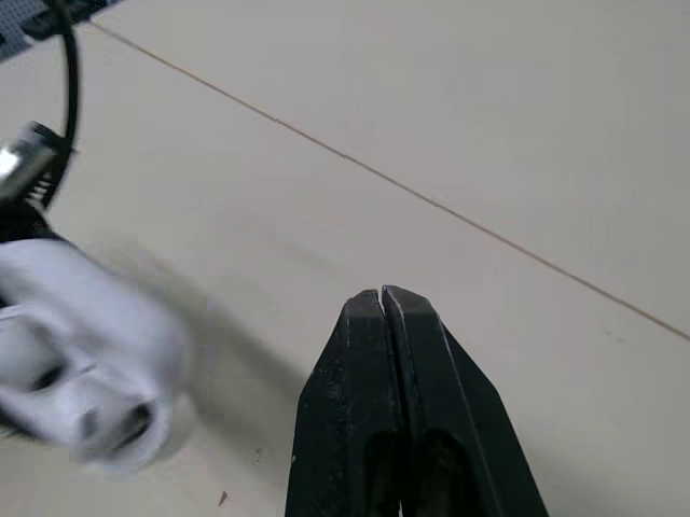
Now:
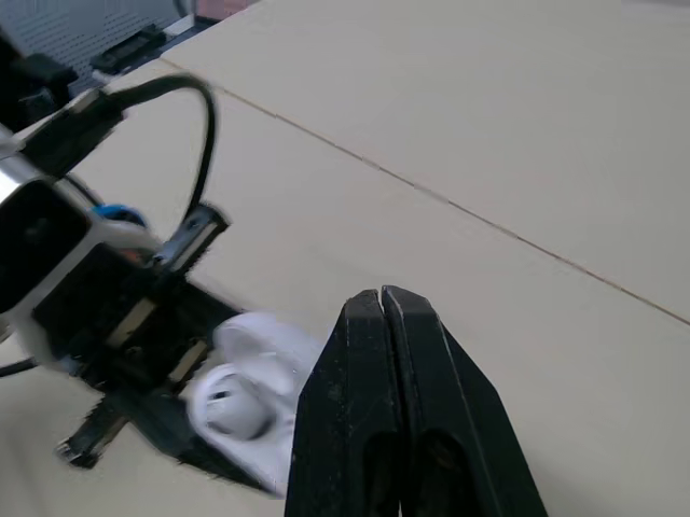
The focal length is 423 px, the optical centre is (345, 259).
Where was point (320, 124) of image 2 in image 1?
[258, 91]
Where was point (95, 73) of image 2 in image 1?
[26, 38]
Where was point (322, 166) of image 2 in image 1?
[257, 134]
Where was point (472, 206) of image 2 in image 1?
[406, 173]
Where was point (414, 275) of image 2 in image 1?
[343, 243]
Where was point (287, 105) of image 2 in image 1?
[225, 70]
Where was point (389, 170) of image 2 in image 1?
[325, 138]
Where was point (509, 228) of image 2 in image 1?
[441, 195]
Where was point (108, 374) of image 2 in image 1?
out of view
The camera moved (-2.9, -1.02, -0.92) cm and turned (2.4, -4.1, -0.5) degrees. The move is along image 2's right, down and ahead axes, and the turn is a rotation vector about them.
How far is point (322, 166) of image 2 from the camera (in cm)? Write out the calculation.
Match in image 1: (257, 134)
Lens distortion: small
Without the rotation = (257, 134) rotated by (-2.4, 4.1, 0.5) degrees = (290, 154)
Parallax in x = 290 − 322 = -32 px
Pixels from centre = 290 − 345 = -55 px
Depth = (focal length × move right − pixels from centre × move ahead) / parallax = (423 × (-2.9) − (-55) × (-0.92)) / (-32) = (-1226.7 − 50.6) / (-32) = -1277.3 / (-32) = 39.9 cm
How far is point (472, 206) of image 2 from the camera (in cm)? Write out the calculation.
Match in image 1: (406, 173)
Lens distortion: small
Without the rotation = (406, 173) rotated by (-2.4, 4.1, 0.5) degrees = (437, 191)
Parallax in x = 437 − 472 = -35 px
Pixels from centre = 437 − 345 = 92 px
Depth = (focal length × move right − pixels from centre × move ahead) / parallax = (423 × (-2.9) − 92 × (-0.92)) / (-35) = (-1226.7 − (-84.64)) / (-35) = -1142.06 / (-35) = 32.6 cm
